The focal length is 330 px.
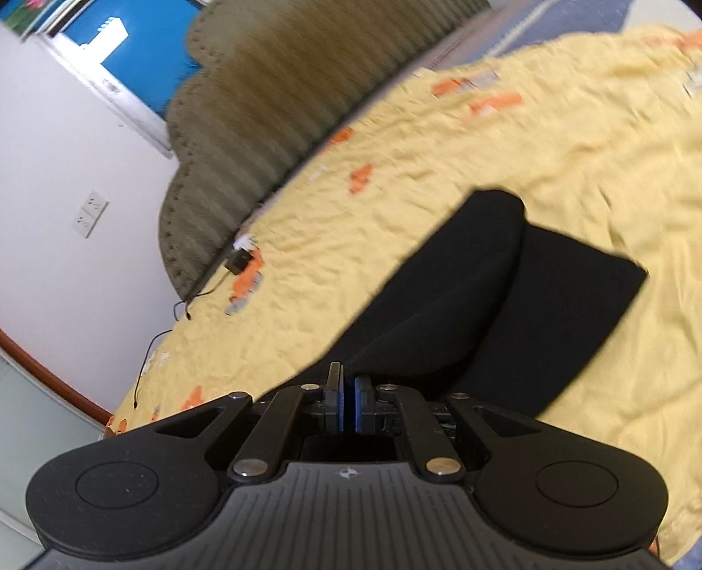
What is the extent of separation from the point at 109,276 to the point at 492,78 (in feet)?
4.46

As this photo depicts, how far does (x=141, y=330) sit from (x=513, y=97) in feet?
4.60

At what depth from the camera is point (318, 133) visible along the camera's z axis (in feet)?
3.74

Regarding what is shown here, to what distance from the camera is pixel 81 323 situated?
1.03 metres

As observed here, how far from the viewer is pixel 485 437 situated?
6.4 cm

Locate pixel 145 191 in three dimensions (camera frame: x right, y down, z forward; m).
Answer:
(-0.757, -0.380, 1.008)

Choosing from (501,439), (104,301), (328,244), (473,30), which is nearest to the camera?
(501,439)

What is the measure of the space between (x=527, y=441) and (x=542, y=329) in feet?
0.34

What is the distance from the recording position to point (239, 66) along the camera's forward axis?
0.94 metres

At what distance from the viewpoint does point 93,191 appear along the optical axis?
3.020ft

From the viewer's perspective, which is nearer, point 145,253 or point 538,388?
point 538,388

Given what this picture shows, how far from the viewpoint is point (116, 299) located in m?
1.07

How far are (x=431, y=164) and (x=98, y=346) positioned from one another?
143.1cm

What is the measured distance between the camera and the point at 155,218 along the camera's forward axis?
3.455 feet

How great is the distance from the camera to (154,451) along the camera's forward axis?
54 millimetres

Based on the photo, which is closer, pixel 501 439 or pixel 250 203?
pixel 501 439

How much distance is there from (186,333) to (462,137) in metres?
0.66

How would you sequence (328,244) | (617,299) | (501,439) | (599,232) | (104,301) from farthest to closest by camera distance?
(104,301) → (328,244) → (599,232) → (617,299) → (501,439)

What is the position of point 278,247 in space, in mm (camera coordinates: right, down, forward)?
(-119, -78, 543)

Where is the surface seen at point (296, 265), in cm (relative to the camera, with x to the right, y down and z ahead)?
(-7.0, -3.8, 43.3)

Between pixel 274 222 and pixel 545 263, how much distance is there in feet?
1.93

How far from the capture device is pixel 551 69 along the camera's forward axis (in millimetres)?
288

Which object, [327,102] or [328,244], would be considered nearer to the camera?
[328,244]
